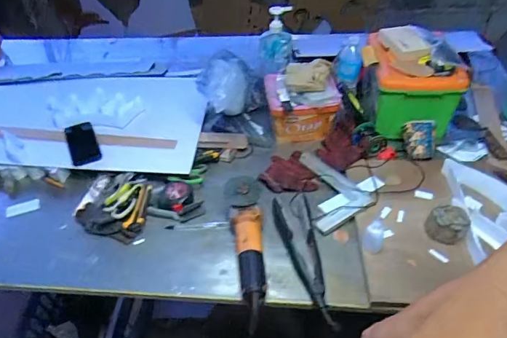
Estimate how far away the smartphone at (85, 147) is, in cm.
113.3
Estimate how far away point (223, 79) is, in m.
0.979
